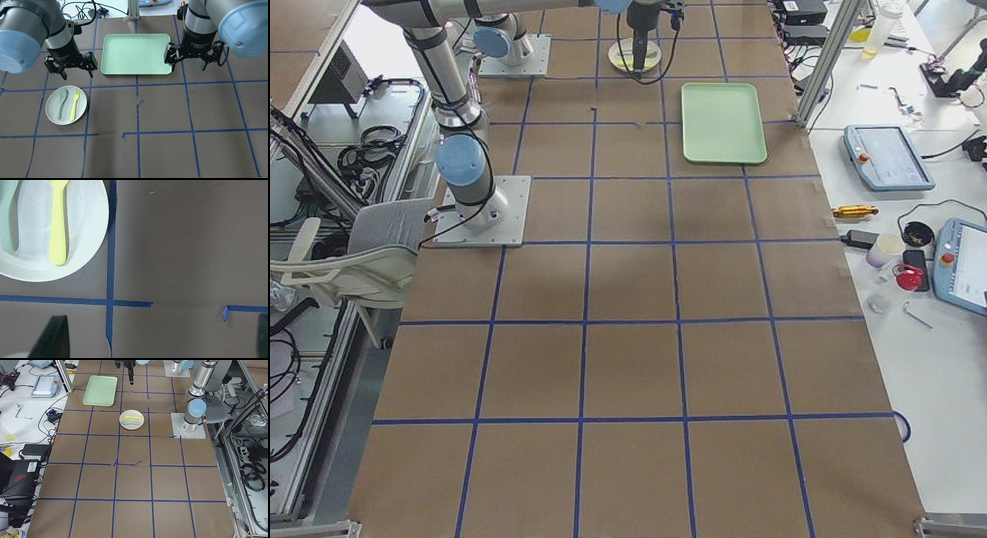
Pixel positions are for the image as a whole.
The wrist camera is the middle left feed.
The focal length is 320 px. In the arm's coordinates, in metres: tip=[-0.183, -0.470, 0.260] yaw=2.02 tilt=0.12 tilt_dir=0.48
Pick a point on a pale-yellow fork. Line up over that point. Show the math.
Pale-yellow fork: at (59, 210)
Spot straight below the gripper: (151, 211)
Offset right in the picture ≈ -0.118 m
Offset up in the picture ≈ 0.006 m
Picture right, in the arm's axes = (cos(yaw), sin(yaw)) = (cos(2.02), sin(2.02)) = (-0.434, 0.901)
Picture up, in the arm's axes = (-sin(yaw), cos(yaw)) = (-0.901, -0.434)
Move = offset right × picture right + offset up × picture up = -0.118 × (-0.434, 0.901) + 0.006 × (-0.901, -0.434) = (0.046, -0.109) m
New position = tip + move = (-0.183, -0.470) + (0.046, -0.109) = (-0.137, -0.579) m
Length of the move = √(0.046² + (-0.109)²) = 0.118 m
Already lined up (within 0.02 m)? 0.118 ≥ 0.02, so no
